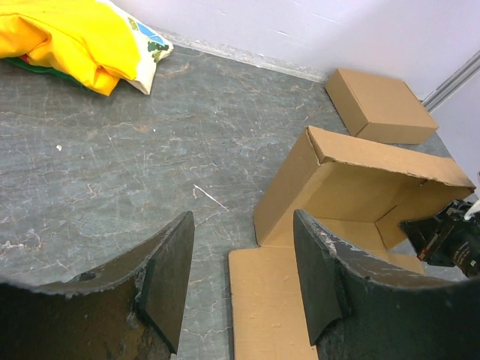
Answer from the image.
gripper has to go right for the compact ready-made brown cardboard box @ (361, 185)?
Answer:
yes
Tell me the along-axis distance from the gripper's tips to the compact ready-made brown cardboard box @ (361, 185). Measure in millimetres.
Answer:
185 mm more.
